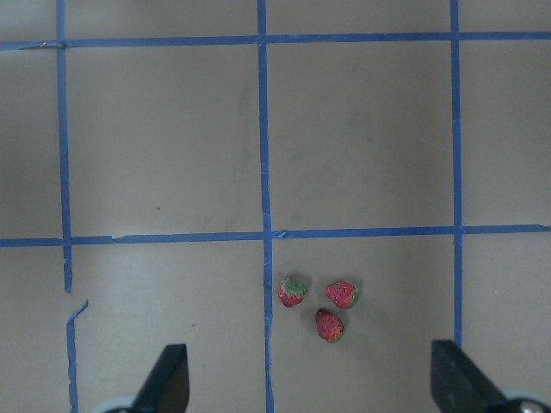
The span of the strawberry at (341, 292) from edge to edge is 0.038 m.
